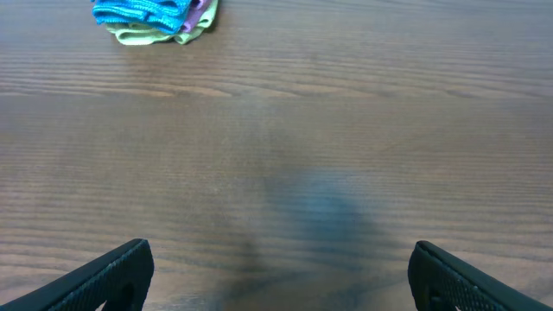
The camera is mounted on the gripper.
the surface at (219, 158) or the surface at (293, 12) nearer to camera
Answer in a sentence. It's the surface at (219, 158).
Tell me the distance between the surface at (459, 214) and the surface at (252, 127). (in inches) Tell me briefly. Roughly 7.7 inches in a straight line.
What is the direct line distance between the surface at (293, 12) and the surface at (524, 225) in inches? Tell me briefly. Best guess: 14.9 inches.
